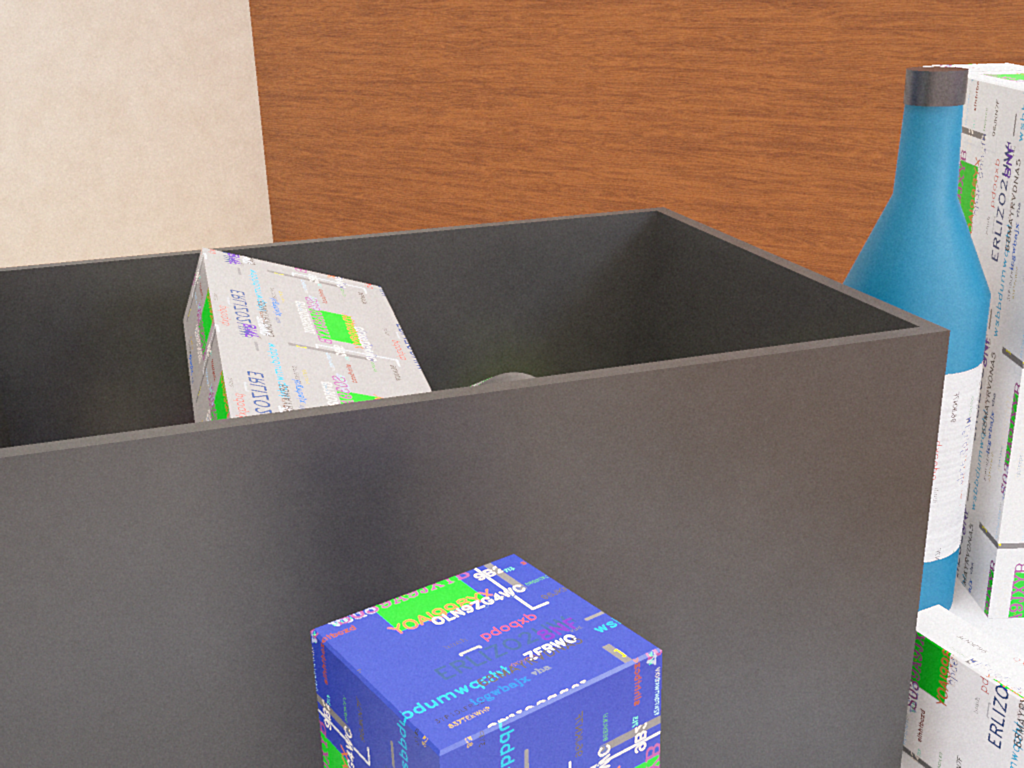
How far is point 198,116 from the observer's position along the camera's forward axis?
4376mm

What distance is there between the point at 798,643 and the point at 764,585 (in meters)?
0.035

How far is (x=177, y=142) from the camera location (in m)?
4.318

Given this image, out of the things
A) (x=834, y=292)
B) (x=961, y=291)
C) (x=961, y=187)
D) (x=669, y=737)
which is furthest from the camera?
(x=961, y=187)

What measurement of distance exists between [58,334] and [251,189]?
4244 millimetres

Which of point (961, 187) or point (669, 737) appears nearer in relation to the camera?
point (669, 737)

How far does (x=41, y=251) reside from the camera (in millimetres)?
3935

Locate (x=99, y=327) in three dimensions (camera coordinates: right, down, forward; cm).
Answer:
(-21.3, -2.9, 58.0)

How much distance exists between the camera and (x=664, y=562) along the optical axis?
1.392ft

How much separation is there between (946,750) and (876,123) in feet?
9.687

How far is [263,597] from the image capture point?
1.243 ft

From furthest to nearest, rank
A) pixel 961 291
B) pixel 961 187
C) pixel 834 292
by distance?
1. pixel 961 187
2. pixel 961 291
3. pixel 834 292

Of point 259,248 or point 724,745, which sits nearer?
point 724,745

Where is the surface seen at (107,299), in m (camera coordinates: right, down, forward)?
(-0.207, -0.043, 0.577)

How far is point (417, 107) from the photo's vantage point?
4.136 meters

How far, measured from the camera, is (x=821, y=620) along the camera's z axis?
45.7 cm

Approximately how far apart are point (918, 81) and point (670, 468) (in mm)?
276

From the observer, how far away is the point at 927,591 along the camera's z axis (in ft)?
2.067

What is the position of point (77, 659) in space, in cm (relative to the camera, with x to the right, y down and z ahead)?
(-14.1, 9.0, 36.6)

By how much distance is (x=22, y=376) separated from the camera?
577 mm

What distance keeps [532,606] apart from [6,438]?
373 mm

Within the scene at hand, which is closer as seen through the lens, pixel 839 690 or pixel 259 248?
pixel 839 690

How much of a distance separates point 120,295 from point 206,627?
0.848ft
